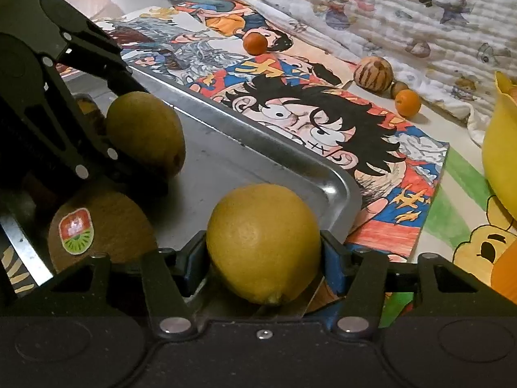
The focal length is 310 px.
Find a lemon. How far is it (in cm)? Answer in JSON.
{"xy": [263, 243], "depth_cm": 11.1}
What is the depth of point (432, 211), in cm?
21.7
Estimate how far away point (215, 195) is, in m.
0.208
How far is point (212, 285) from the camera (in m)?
0.154
